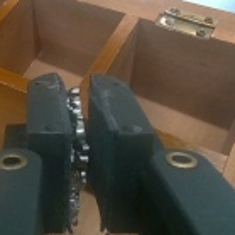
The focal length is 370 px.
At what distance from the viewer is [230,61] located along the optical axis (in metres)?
0.178

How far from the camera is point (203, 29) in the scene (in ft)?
0.580

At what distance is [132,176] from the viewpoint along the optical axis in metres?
0.082

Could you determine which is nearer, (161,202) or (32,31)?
(161,202)

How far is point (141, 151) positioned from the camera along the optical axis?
8.1 centimetres

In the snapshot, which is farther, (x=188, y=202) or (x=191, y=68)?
(x=191, y=68)

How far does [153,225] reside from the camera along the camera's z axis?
77 millimetres

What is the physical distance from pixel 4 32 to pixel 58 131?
0.123 metres

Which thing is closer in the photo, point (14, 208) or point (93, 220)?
point (14, 208)

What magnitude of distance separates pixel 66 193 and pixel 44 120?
0.057ft

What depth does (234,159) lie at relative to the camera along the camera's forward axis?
13.8 cm

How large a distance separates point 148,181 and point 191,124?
13.5 centimetres

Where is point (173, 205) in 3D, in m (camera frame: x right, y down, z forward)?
(0.009, 0.015, 0.065)

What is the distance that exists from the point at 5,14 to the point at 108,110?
118mm

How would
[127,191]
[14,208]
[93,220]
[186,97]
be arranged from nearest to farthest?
[14,208] < [127,191] < [93,220] < [186,97]

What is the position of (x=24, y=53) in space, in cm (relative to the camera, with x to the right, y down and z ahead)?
(-5.5, -3.8, 21.2)

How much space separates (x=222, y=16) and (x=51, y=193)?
13.8cm

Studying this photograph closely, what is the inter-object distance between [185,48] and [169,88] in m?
0.029

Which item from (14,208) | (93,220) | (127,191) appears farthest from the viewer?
(93,220)

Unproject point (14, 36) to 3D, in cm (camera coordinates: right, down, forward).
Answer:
(-5.7, -4.5, 19.5)

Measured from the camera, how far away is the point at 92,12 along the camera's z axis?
0.621 ft

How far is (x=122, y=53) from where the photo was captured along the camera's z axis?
6.84 inches

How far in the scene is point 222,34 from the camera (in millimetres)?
175
